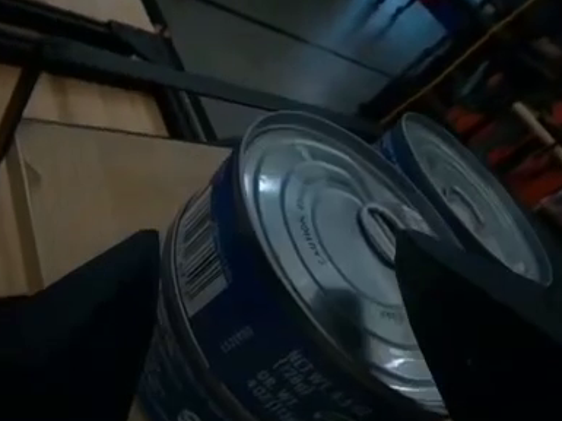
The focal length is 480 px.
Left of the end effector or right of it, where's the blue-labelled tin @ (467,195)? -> Right
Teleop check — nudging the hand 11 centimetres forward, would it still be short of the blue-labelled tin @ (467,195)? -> No
